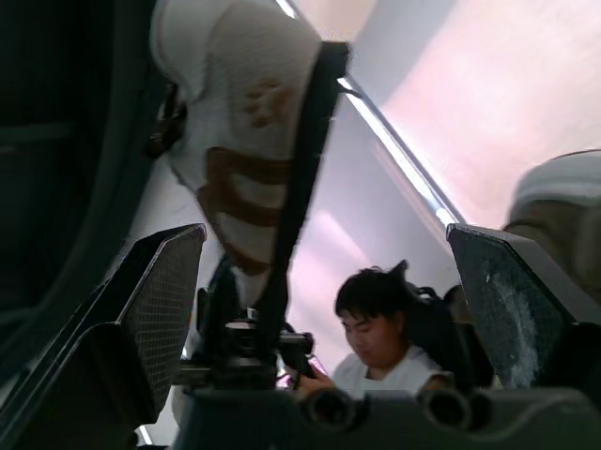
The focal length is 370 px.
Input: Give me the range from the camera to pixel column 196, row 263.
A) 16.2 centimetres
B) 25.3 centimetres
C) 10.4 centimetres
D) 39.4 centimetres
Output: C)
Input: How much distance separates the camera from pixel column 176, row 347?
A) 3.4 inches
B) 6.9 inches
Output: A)
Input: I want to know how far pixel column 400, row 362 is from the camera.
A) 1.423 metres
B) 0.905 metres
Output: B)
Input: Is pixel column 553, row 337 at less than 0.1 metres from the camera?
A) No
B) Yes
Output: B)
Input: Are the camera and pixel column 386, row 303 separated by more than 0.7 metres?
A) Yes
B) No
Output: A)
